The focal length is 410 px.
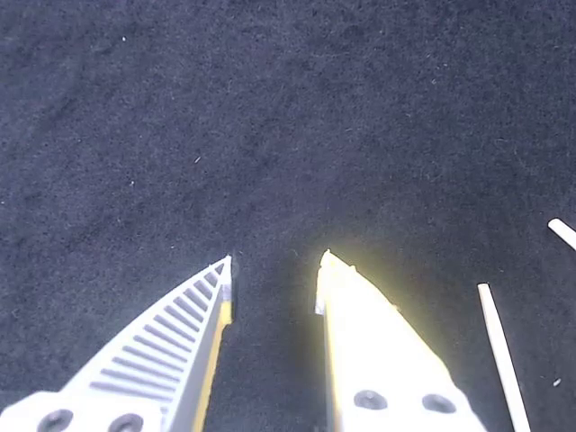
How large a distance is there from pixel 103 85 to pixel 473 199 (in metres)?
0.154

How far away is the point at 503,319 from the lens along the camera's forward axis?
0.168m

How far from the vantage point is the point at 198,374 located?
0.296 feet

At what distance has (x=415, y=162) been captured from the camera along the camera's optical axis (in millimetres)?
166

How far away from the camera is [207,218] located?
15.9 cm

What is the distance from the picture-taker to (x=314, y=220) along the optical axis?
16.2 cm

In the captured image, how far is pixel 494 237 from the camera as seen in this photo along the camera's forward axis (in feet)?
0.552

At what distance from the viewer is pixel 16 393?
0.152 m

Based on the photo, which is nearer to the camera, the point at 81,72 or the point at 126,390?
the point at 126,390

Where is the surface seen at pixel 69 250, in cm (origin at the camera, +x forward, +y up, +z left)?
(15.5, -1.5, 7.9)

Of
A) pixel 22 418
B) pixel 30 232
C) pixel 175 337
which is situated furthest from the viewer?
pixel 30 232

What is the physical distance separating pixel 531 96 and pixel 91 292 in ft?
0.634

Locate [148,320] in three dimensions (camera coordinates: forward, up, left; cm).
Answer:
(10.0, -2.7, 3.1)

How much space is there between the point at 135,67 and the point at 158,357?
0.379 ft

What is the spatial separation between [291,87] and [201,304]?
0.095m

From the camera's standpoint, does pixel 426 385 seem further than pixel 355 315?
No

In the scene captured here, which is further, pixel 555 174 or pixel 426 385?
pixel 555 174

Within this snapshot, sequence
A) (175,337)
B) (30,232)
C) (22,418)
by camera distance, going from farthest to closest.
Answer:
1. (30,232)
2. (175,337)
3. (22,418)

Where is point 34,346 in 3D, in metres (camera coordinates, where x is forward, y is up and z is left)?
(0.154, -0.051, 0.091)

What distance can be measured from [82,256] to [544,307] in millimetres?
186

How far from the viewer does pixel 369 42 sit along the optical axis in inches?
6.53

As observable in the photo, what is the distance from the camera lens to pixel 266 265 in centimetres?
16.0

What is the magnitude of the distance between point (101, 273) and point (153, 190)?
3.7 cm
